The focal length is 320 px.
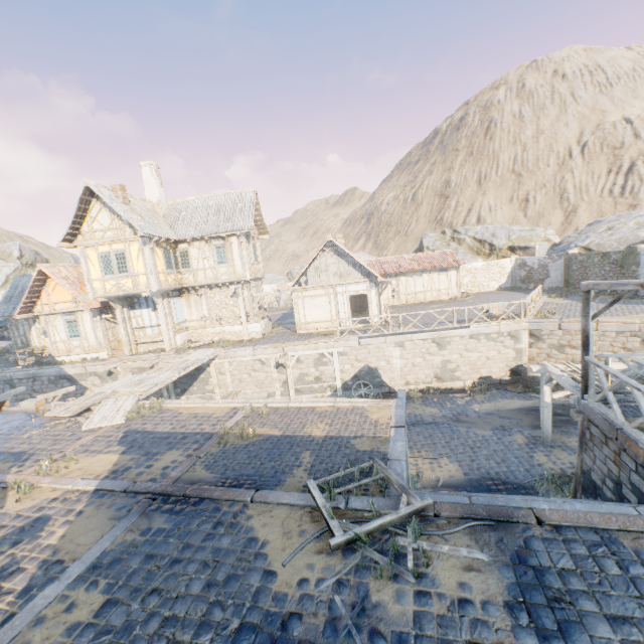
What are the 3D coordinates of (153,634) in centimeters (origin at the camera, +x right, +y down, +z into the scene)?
(-201, 373, 384)

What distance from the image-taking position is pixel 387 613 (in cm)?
377

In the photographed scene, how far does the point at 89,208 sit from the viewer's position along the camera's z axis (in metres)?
17.8

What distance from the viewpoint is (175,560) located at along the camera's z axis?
4836 millimetres

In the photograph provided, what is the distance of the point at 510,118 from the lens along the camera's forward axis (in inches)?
2719

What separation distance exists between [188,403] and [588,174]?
65998mm

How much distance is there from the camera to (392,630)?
11.8ft

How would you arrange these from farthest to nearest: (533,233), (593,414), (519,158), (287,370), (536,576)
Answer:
(519,158)
(533,233)
(287,370)
(593,414)
(536,576)

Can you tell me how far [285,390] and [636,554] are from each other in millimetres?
15998

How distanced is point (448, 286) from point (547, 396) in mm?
19249

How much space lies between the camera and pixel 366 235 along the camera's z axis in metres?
79.4

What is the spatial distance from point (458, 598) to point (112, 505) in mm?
6225

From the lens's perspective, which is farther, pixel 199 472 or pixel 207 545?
pixel 199 472

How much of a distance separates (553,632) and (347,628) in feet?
7.14

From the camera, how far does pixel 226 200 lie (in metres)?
21.8

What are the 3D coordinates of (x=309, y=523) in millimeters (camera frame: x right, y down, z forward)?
(-205, 3285, 5242)

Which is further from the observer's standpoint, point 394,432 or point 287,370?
point 287,370

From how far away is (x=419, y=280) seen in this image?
29.7m

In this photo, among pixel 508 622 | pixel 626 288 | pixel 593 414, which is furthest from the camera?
pixel 593 414

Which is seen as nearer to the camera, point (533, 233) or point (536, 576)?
point (536, 576)

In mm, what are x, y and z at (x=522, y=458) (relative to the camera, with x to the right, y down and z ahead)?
(7058, 4793, 11320)

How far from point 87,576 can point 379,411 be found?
6.75m

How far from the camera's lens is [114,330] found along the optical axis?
22.2m
